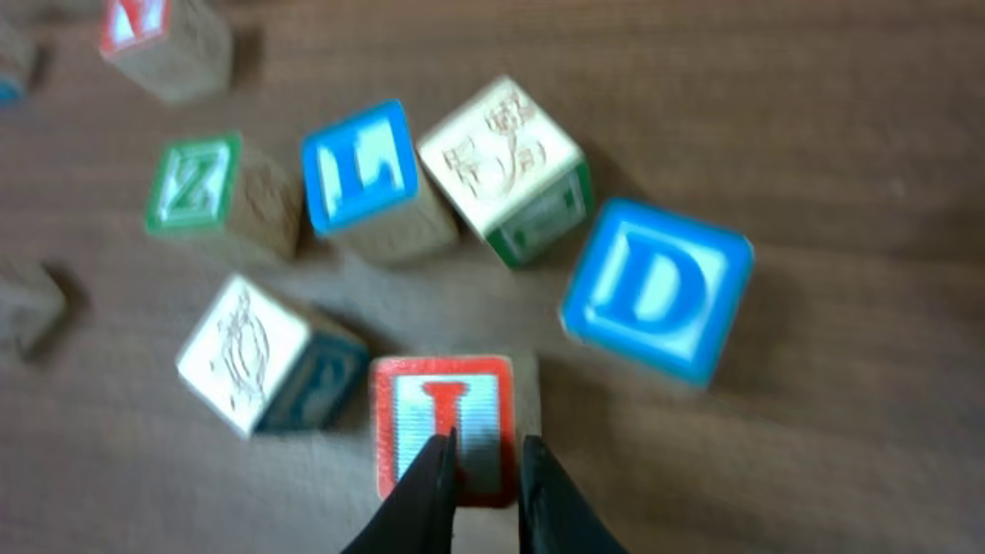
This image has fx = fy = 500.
Question: Along the direction of approach, how far does the small wooden cube at (165, 43) lie ahead of the tips?
Answer: About 12.3 cm.

Question: Where do I need to move, side to side and up and down, to be pointing at the red-faced cube at (470, 393)?
Answer: 0.3 cm left / 1.3 cm up.

Question: Am I supposed to move up or down in my camera frame to point at the small wooden cube at (165, 43)?
Answer: Up.

Question: Which way, and how far, should the hand shift sideways to be centered on the small wooden cube at (165, 43)?
Answer: 11.6 cm left.

